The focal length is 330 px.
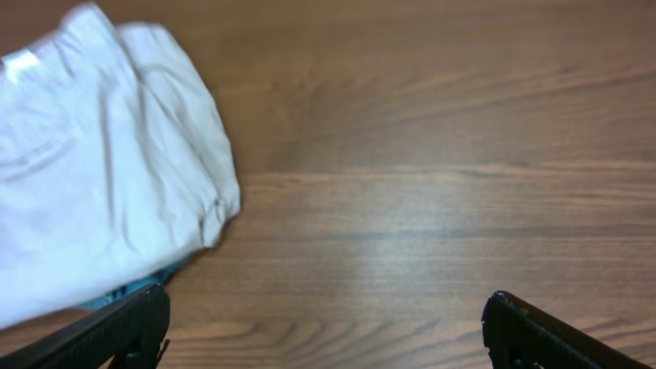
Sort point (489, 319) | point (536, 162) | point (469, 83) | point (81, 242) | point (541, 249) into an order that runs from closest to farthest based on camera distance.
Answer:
1. point (489, 319)
2. point (81, 242)
3. point (541, 249)
4. point (536, 162)
5. point (469, 83)

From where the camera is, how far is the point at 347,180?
1.238ft

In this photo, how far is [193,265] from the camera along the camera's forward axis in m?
0.36

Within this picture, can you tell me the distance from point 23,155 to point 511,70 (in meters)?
0.53

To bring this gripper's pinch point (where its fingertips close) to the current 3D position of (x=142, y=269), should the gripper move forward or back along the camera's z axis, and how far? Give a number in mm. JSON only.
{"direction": "forward", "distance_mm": 193}

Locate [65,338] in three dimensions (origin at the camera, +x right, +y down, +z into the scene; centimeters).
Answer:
(-4.9, 2.9, 6.1)

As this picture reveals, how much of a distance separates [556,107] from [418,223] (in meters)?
0.22

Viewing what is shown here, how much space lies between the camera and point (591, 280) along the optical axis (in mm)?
333

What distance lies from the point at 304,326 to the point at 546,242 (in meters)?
0.27

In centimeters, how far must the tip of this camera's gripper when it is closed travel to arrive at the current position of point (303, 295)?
26.6

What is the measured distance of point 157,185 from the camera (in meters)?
0.30

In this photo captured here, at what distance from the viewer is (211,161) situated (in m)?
0.36

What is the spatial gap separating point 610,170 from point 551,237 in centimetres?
10.4

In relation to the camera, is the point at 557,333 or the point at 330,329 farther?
the point at 330,329

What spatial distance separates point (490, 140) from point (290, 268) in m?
0.27

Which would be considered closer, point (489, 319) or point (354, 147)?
point (489, 319)

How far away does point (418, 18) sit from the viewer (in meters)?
0.43

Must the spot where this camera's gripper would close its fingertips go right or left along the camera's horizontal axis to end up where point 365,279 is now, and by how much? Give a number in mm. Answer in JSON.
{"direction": "right", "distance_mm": 39}

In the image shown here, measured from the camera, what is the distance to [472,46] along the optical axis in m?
0.41

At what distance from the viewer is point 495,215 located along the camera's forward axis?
0.36 meters

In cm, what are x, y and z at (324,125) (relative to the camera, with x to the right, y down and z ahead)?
(-0.6, -7.1, 39.8)

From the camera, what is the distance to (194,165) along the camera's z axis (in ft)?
1.06

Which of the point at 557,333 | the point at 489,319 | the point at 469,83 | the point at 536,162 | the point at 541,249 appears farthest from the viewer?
the point at 469,83

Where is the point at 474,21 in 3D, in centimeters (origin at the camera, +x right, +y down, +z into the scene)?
(18.7, -21.2, 42.5)

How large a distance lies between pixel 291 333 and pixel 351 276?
0.08 meters

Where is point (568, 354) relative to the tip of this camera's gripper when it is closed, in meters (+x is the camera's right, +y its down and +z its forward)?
(0.047, -0.001, -0.032)

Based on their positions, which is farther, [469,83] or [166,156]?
[469,83]
